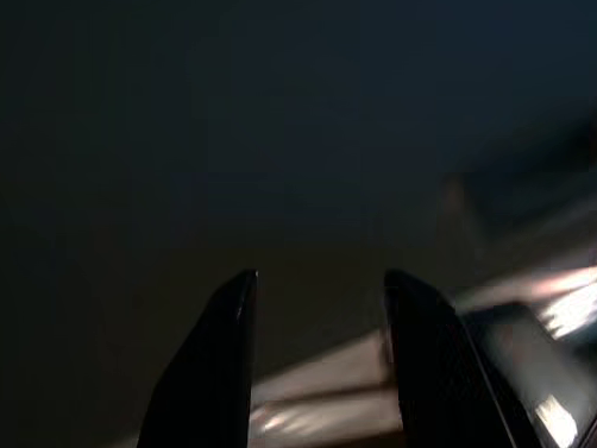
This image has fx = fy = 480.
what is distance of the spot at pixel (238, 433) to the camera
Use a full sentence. From where the picture was taken, the spot at pixel (238, 433) is about 7.6 cm away.
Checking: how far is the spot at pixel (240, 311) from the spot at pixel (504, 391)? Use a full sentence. The distance of the spot at pixel (240, 311) from the spot at pixel (504, 391) is about 4.6 cm.
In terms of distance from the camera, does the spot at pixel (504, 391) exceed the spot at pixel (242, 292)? No.
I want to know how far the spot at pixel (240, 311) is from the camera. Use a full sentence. The distance from the camera to the spot at pixel (240, 311) comes out to 8.8 cm.
